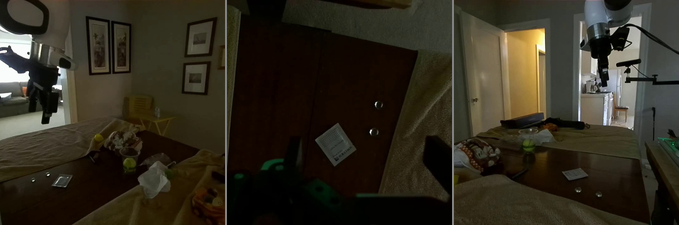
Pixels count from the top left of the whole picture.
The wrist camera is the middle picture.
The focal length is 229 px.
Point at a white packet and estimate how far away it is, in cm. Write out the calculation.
Pixel: (335, 144)
Edges: (324, 153), (347, 136)
Size in pixels = √((347 − 324)² + (153 − 136)²) = 29 px
Real size ≈ 6.5 cm
Distance = focal length × real size ÷ size in pixels = 229 × 6.5 ÷ 29 = 51.3 cm
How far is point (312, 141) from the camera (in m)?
0.50
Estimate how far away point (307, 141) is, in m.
0.50
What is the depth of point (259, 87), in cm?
45.5
